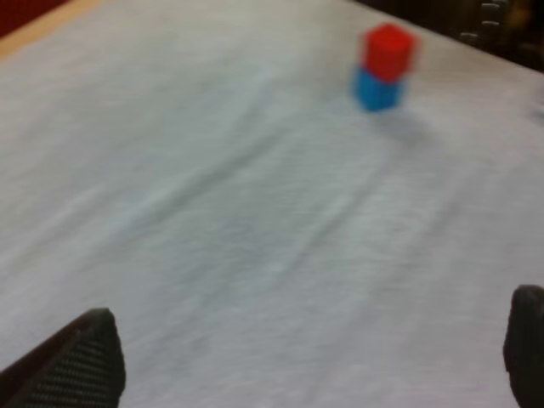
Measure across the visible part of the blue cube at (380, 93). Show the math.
Actual size ≈ 5.0 cm
Edge pixels: (355, 86), (399, 99)
Size in the image = sqrt((399 - 355)^2 + (99 - 86)^2) = 46 px
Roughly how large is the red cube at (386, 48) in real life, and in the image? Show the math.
Actual size ≈ 5.6 cm
Edge pixels: (379, 78), (392, 24)
Size in the image = sqrt((392 - 379)^2 + (78 - 24)^2) = 56 px
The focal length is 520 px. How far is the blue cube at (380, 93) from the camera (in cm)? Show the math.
Distance from the camera = focal length * actual size / size in the image = 520 * 5.0 / 46 = 56.5 cm
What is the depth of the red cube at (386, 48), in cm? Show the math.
Distance from the camera = focal length * actual size / size in the image = 520 * 5.6 / 56 = 52.0 cm
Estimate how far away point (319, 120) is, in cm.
55.6
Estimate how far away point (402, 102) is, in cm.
57.5
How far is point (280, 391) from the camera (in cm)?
37.3
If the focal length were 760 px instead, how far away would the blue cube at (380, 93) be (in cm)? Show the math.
Distance from the camera = focal length * actual size / size in the image = 760 * 5.0 / 46 = 82.6 cm
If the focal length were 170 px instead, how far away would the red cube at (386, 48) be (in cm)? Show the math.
Distance from the camera = focal length * actual size / size in the image = 170 * 5.6 / 56 = 17.0 cm
